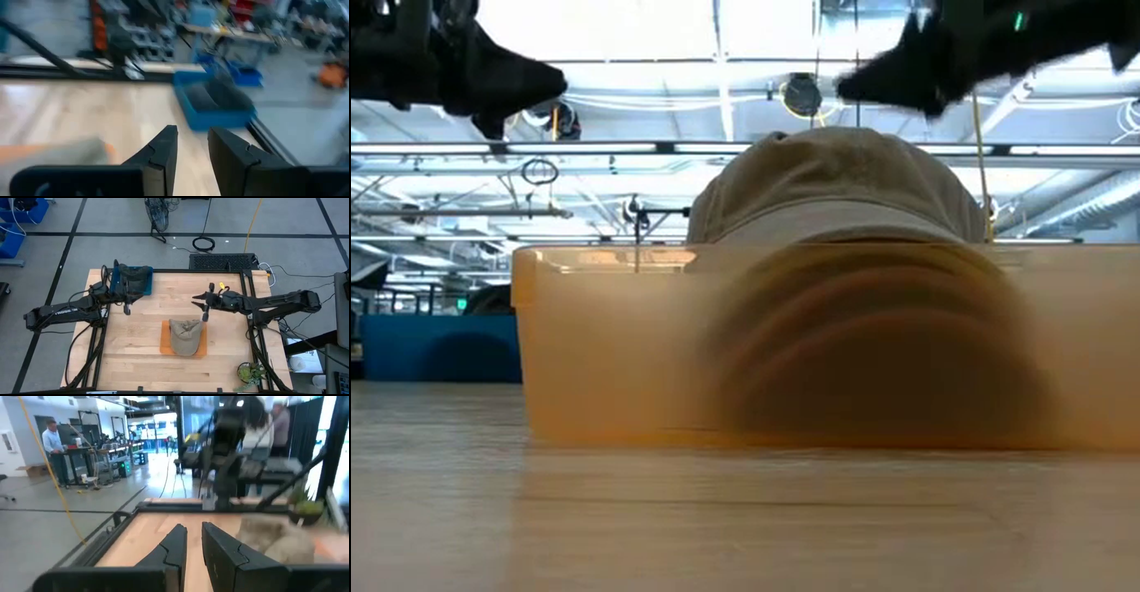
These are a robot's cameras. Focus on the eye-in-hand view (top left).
gripper pushed 80 centimetres where it points... still short of the bin at (214, 103)?
1. No
2. Yes
Answer:
1. No
lateral delta fingertips to the bin at (214, 103)
1. right: 9.9 centimetres
2. left: 9.9 centimetres
Answer:
1. right: 9.9 centimetres
